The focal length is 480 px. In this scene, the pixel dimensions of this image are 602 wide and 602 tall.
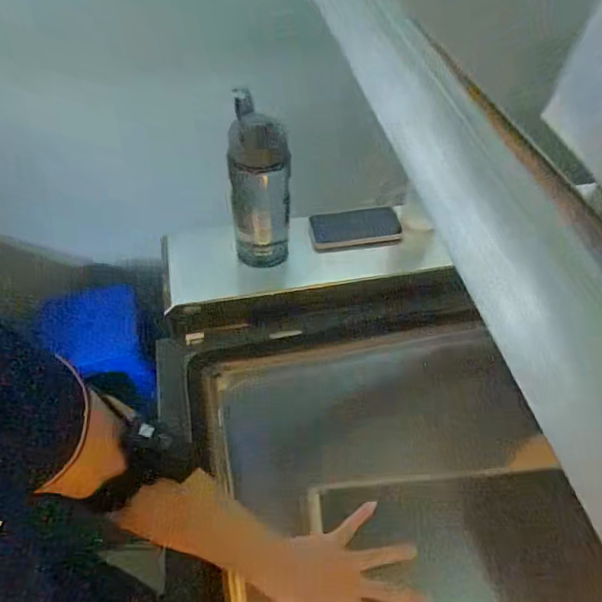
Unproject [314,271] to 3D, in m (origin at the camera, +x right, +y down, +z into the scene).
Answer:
(0.024, -0.053, 0.844)

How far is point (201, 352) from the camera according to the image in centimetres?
73.8

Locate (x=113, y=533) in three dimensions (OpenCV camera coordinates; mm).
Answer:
(-187, 233, 485)

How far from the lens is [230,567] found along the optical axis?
52.3 centimetres

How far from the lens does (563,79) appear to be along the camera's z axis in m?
0.764

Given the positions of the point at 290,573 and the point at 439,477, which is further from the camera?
the point at 439,477

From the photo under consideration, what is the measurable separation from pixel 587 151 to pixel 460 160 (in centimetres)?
18.9

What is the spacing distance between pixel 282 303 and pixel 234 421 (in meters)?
0.201

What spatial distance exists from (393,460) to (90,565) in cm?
40.6

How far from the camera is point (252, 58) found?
575mm

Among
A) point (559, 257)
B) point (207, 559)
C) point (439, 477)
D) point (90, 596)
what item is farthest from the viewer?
point (559, 257)

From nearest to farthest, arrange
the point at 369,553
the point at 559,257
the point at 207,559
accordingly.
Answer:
the point at 207,559 → the point at 369,553 → the point at 559,257

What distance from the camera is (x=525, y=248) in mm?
824

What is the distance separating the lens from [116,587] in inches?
18.47

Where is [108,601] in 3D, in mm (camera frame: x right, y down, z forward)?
(-183, 286, 462)

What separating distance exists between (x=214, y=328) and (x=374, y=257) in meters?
0.310

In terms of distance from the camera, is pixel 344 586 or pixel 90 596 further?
pixel 344 586

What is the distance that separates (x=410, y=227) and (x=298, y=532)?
52.7cm

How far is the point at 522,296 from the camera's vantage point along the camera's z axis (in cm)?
86.6

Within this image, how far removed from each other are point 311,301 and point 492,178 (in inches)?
13.51

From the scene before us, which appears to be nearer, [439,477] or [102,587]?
[102,587]

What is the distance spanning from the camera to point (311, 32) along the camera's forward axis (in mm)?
498

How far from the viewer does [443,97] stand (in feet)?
1.994
